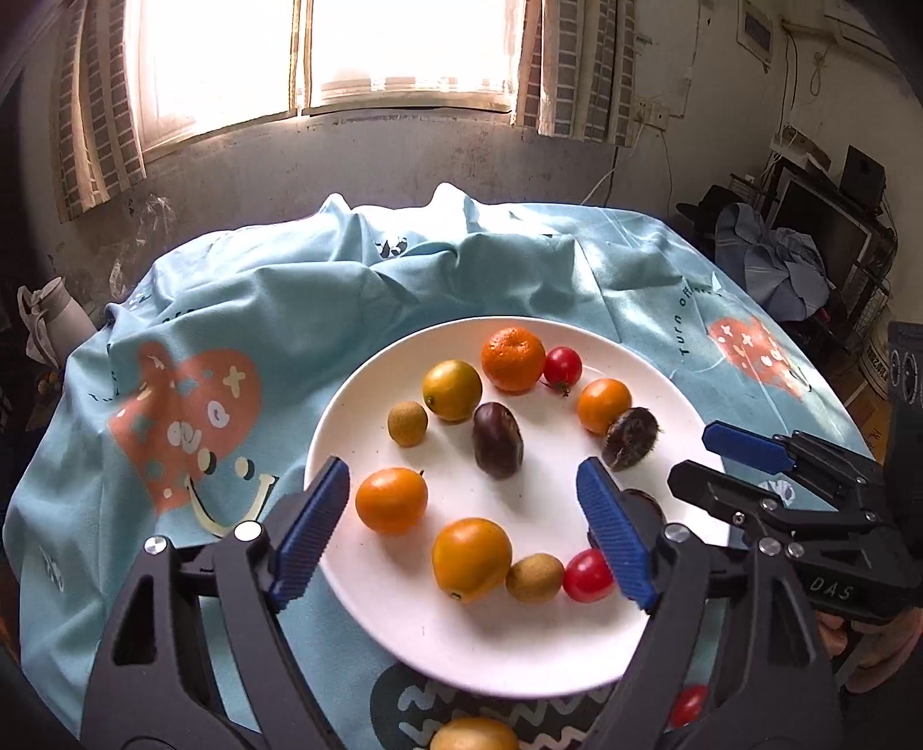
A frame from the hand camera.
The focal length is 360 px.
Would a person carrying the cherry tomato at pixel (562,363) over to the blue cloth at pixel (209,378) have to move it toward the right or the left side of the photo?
Left
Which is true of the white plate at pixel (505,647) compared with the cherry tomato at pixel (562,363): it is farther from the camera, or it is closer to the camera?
Closer
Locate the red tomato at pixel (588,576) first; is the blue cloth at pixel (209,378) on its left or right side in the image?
Left
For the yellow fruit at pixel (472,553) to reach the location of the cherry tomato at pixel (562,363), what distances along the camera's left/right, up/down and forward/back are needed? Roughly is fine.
7 cm to the right, 8 cm up and 11 cm forward
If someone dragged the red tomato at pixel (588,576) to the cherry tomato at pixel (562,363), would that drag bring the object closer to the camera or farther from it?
Farther
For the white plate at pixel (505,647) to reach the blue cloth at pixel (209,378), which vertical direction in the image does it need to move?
Up
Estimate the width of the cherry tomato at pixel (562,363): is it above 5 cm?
No
